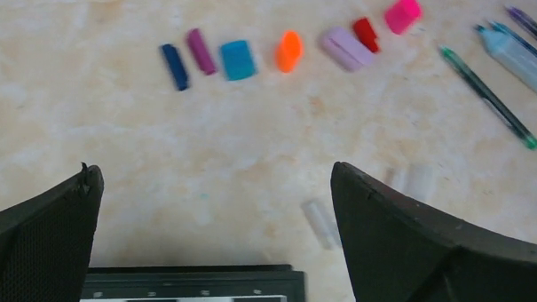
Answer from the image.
Q: Forward gap along the approach axis between gripper tips and the green pen located at column 449, row 55, in inches? Tell me briefly.
A: Roughly 7.5 in ahead of the tips.
Q: If I wanted my jaws lined up with the blue pen located at column 496, row 25, how far would I slide sideways, in inches? Tell me briefly.
A: Just about 10.3 in to the right.
Q: Quick one: is the green pen located at column 449, row 55 leftward of the tool tip? Return a boolean.
A: false
